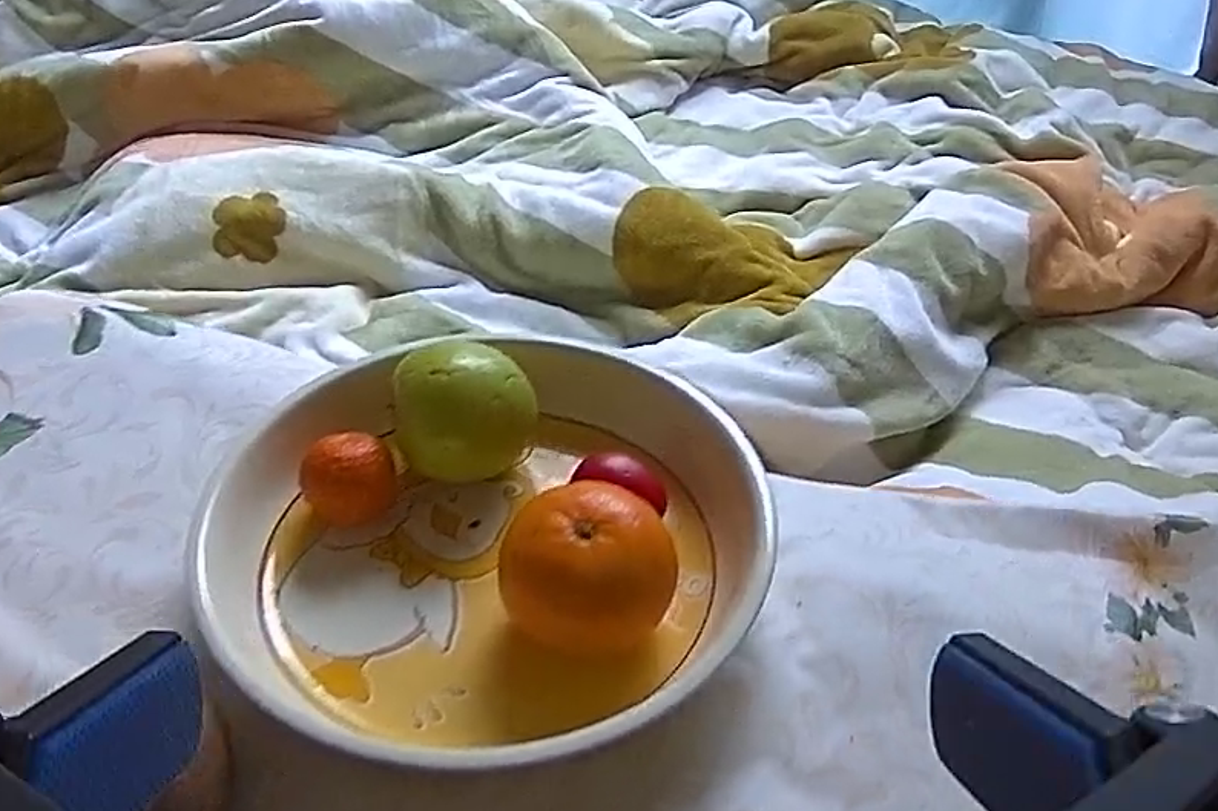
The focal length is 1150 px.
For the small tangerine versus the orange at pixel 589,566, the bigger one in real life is the orange.
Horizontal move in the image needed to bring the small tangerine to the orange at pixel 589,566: right.
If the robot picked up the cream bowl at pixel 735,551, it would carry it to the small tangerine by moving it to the left in the frame.
